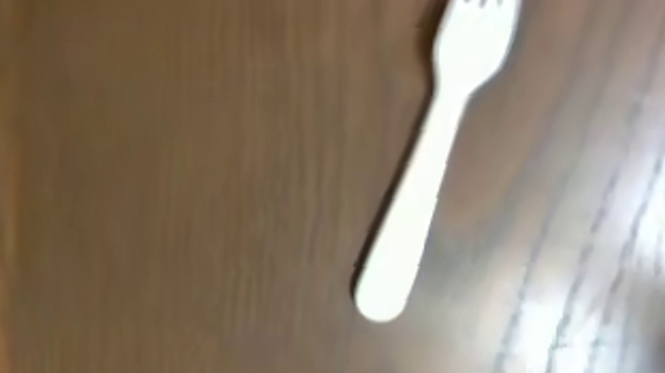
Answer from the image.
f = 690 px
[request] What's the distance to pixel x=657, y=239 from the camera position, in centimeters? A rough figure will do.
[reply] 31 cm
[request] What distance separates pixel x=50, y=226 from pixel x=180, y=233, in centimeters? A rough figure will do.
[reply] 6 cm
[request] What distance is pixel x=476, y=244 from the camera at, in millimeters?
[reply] 310 mm
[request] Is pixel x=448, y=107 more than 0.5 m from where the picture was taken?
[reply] no
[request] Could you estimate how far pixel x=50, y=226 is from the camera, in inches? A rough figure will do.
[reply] 12 in
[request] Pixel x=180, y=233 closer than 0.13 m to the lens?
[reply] no
